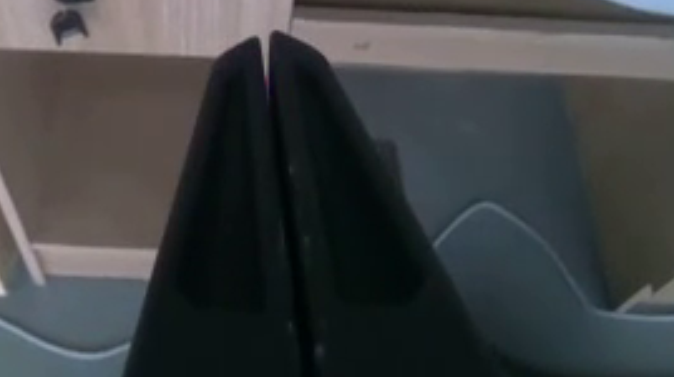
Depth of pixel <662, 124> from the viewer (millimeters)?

I'd estimate 1123 mm.

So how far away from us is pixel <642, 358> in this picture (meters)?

It's about 1.222 m away.

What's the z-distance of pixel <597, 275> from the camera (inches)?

49.5 in, roughly.

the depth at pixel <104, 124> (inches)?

The camera is 43.9 in from pixel <104, 124>.

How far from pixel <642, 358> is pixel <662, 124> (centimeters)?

31.7 cm or so.

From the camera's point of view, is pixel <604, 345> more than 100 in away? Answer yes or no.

No.

